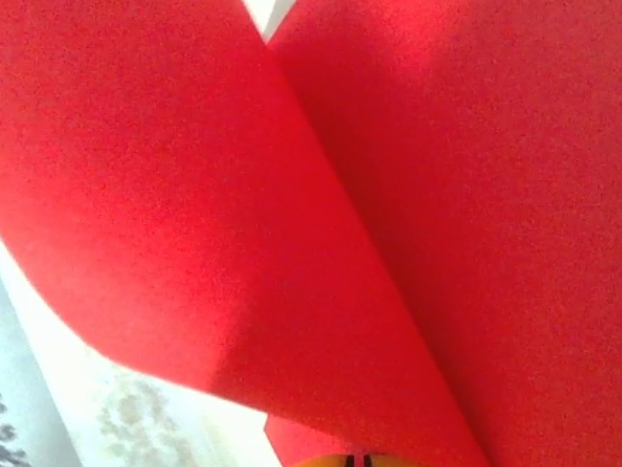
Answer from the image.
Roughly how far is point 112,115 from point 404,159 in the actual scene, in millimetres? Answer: 35
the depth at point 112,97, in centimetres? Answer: 6.7
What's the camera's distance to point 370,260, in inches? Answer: 3.1
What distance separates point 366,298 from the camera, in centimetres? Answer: 7.6
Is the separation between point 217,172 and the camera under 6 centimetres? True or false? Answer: False
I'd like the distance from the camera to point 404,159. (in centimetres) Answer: 7.2
